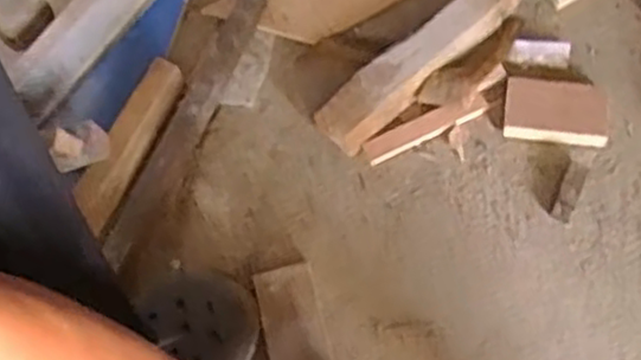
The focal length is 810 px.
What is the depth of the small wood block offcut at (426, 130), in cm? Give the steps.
Endpoints: (364, 156), (486, 98)
Real span ≈ 12.8 cm
Span in pixels = √((486 - 364)² + (156 - 98)²) = 135 px
Depth = focal length · real span / span in pixels = 810 · 12.8 / 135 = 76.8 cm
